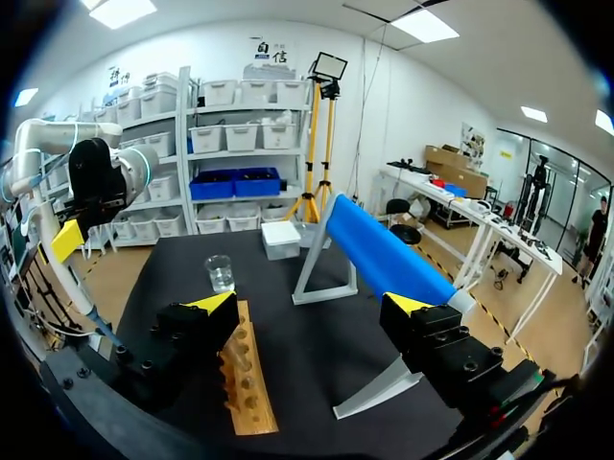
Operator: From what you can see on screen, is the blue-barred stand at column 384, row 253 up or down from the rack at column 247, row 379?
Robot: Up.
Operator: The rack at column 247, row 379 is the target. Which way does the blue-barred stand at column 384, row 253 have to move in the image to reach it, right or left?
Robot: Left.
Operator: Moving the blue-barred stand at column 384, row 253 toward the white box at column 280, row 241: is that a move to the left or to the right in this view?
Robot: Left.
Operator: quick depth q: does the white box at column 280, row 241 need to go farther from the cam or closer to the cam to get to the blue-barred stand at column 384, row 253?
Robot: Closer.
Operator: Hey, can you tell me whether the white box at column 280, row 241 is closer to the camera or farther from it than the rack at column 247, row 379?
Robot: Farther.
Operator: In the image, to move the rack at column 247, row 379 to the white box at column 280, row 241, is the direction down or up?
Robot: Up.
Operator: Is the white box at column 280, row 241 narrow enough to fit in the gripper, which opens to 200 millimetres? Reply YES or NO.
Robot: YES.
